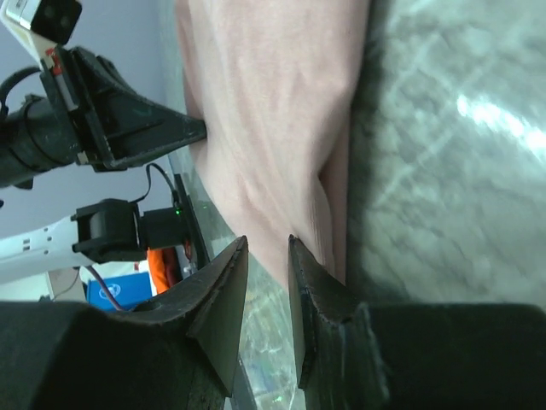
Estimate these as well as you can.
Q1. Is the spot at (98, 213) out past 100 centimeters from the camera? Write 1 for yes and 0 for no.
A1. 0

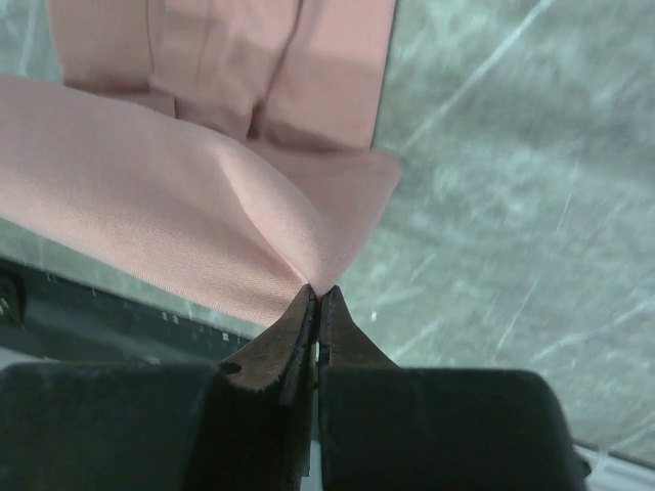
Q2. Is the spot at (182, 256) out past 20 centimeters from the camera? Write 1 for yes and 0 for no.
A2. 0

